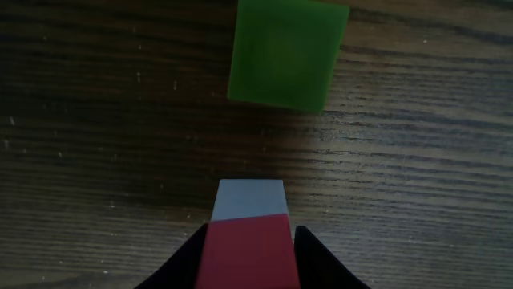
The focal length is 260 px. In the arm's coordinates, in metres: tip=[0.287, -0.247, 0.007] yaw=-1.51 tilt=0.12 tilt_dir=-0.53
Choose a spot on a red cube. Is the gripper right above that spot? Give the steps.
Red cube: pixel (246, 257)
Where the gripper would land: (251, 213)
Error right in the picture ≈ -0.001 m
Error up in the picture ≈ 0.017 m (measured parallel to the ground, though from here the point appears below the landing spot)
Picture right, in the arm's axes = (cos(yaw), sin(yaw)) = (cos(-1.51), sin(-1.51)) = (0.061, -0.998)
Picture up, in the arm's axes = (-sin(yaw), cos(yaw)) = (0.998, 0.061)
Move = error right × picture right + error up × picture up = -0.001 × (0.061, -0.998) + 0.017 × (0.998, 0.061) = (0.017, 0.002) m
Goal = tip + move = (0.287, -0.247) + (0.017, 0.002) = (0.304, -0.245) m
Length of the move = √(0.017² + 0.002²) = 0.017 m
Lined up (within 0.02 m)? 0.017 < 0.02, so yes
